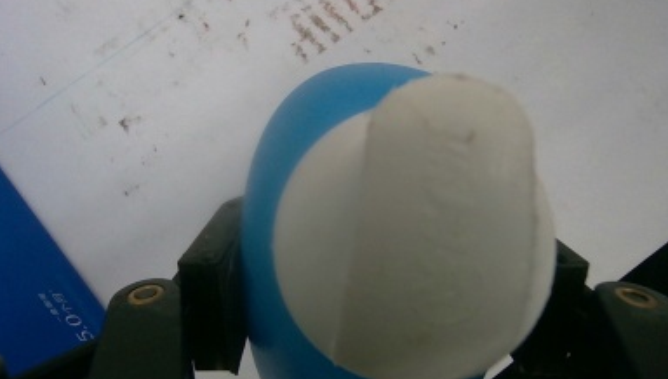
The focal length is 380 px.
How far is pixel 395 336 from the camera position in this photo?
0.200ft

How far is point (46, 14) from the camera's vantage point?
233 mm

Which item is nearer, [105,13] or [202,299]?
[202,299]

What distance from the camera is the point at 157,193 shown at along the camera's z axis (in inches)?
8.96

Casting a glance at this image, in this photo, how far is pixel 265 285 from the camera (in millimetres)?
73

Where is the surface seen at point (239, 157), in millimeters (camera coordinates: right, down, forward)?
(-58, -20, 231)

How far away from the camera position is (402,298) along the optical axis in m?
0.060

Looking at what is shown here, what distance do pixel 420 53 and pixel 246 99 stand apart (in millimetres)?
113

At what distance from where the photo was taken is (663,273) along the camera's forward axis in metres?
0.237

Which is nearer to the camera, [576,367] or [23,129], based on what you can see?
[576,367]

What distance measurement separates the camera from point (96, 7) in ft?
0.769

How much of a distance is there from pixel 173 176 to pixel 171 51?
0.078 m

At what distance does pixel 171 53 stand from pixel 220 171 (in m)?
0.080

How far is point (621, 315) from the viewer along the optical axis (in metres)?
0.063

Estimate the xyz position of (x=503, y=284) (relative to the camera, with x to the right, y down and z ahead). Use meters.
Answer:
(0.027, 0.015, 0.061)

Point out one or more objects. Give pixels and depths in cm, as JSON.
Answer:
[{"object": "blue bottle", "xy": [394, 240], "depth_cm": 5.9}]

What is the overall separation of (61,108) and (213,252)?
0.222m
